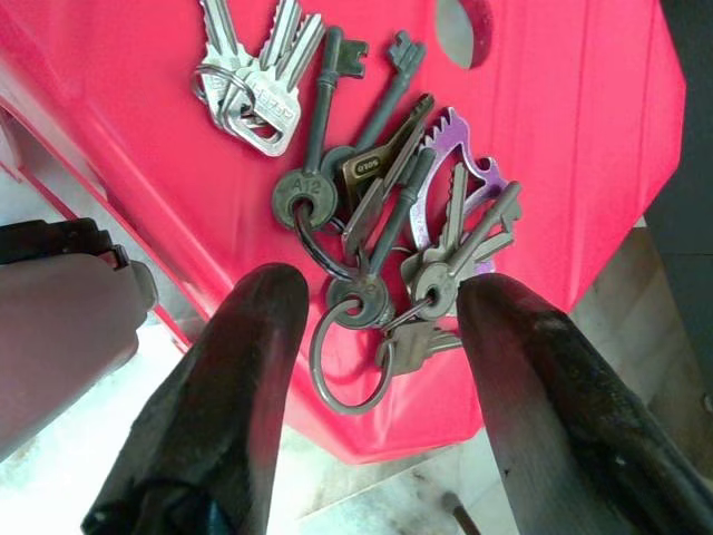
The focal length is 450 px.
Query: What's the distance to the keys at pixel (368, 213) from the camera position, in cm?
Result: 13.2 cm.
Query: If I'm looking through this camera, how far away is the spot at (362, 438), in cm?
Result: 15.7 cm.
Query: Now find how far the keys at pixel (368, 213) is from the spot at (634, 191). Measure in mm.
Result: 163 mm.
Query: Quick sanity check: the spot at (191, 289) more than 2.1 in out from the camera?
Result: Yes.
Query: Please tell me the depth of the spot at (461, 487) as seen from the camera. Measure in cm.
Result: 80.5 cm.
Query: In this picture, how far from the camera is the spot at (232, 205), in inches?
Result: 4.9 in.
